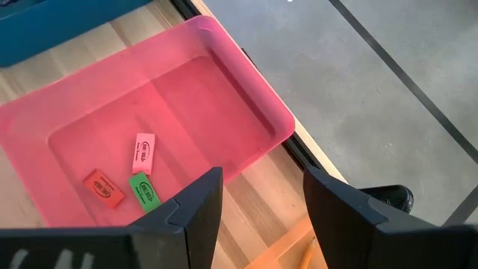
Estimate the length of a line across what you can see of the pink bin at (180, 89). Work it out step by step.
True size ≈ 25.8 cm
Opposite edges: (24, 185), (261, 76)
Apparent size = sqrt((261 - 24)^2 + (185 - 76)^2) = 261 px
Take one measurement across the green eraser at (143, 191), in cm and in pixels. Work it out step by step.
True size ≈ 2.1 cm
Opposite edges: (136, 196), (152, 187)
Apparent size = sqrt((152 - 136)^2 + (196 - 187)^2) = 18 px
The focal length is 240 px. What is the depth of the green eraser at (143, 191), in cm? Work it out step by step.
Distance = focal length * true size / apparent size = 240 * 2.1 / 18 = 28.0 cm
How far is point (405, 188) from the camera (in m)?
0.312
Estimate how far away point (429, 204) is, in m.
1.309
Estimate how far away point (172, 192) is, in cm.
29.5
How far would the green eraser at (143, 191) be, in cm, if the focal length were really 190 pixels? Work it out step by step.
Distance = focal length * true size / apparent size = 190 * 2.1 / 18 = 22.2 cm
